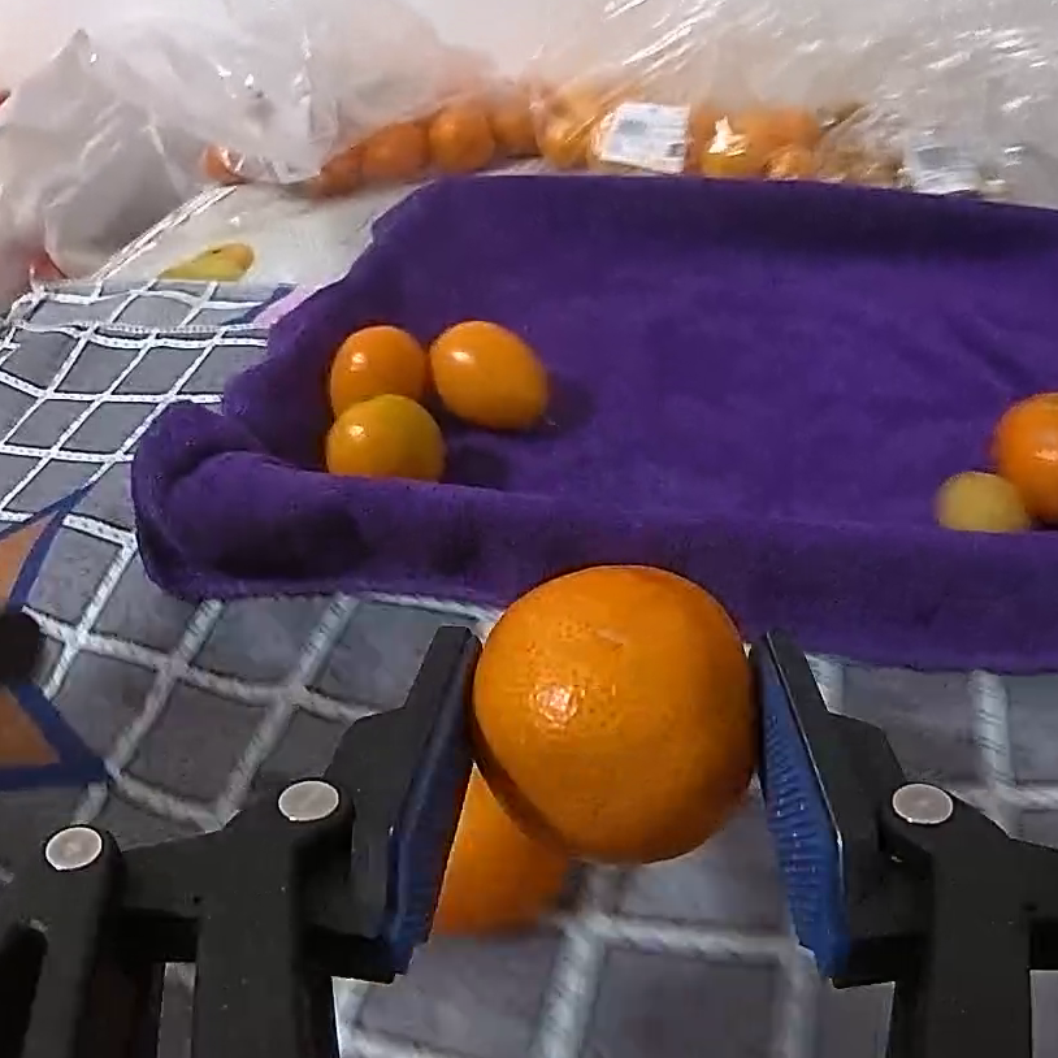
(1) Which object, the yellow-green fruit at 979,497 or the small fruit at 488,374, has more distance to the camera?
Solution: The small fruit
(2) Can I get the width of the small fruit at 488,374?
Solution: About 1.4 inches
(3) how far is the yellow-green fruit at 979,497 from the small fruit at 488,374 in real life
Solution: About 5.8 inches
